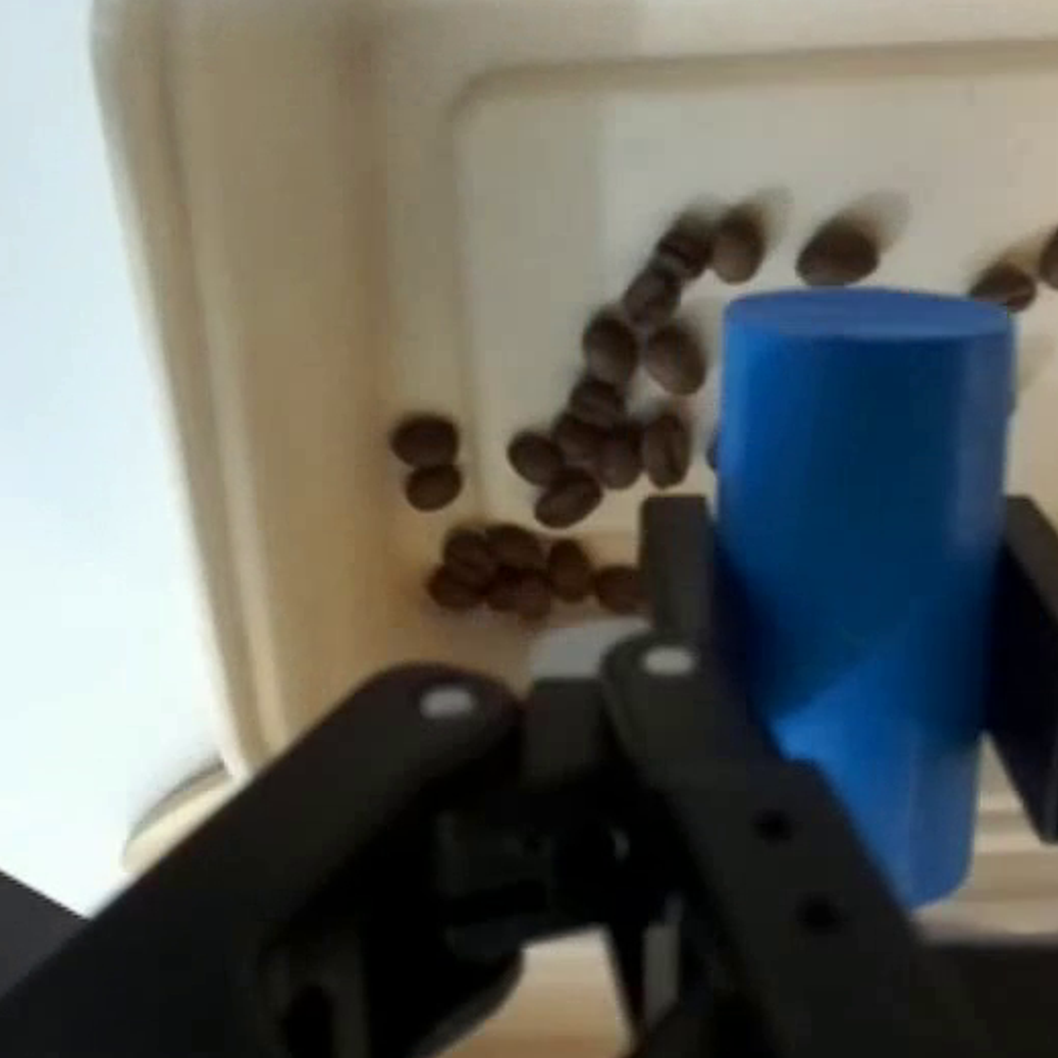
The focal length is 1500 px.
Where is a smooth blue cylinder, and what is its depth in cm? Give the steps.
Position in the image: (863, 369)
Endpoints: (718, 579), (990, 604)
Apparent size = √((990 - 718)² + (604 - 579)²) = 273 px
True size ≈ 2.7 cm
Distance = focal length · true size / apparent size = 1500 · 2.7 / 273 = 14.8 cm
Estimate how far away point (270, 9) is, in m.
0.18
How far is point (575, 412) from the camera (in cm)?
24.1
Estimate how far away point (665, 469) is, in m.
0.24
